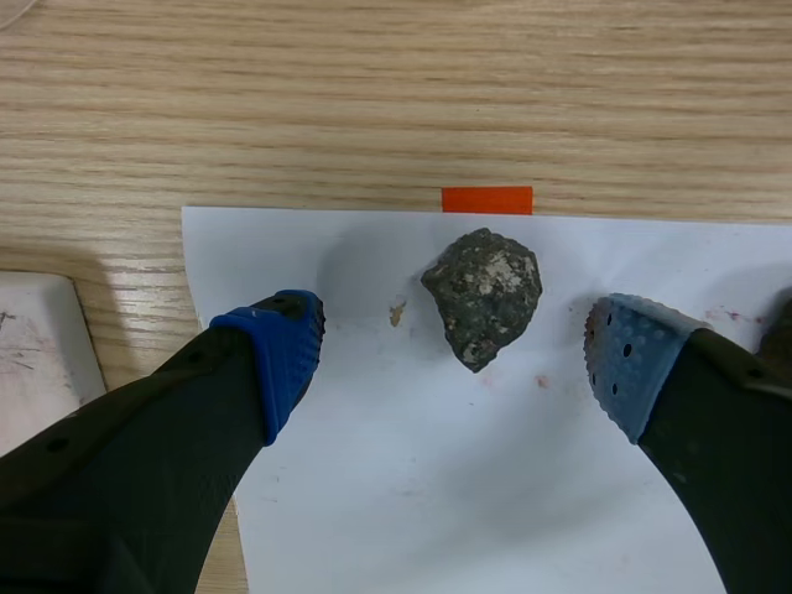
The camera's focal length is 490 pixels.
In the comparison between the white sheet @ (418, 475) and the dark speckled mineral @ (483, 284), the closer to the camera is the dark speckled mineral.
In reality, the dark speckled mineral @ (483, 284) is 2.5 cm wide.
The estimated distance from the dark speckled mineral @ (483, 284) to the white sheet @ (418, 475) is 7.2 cm.
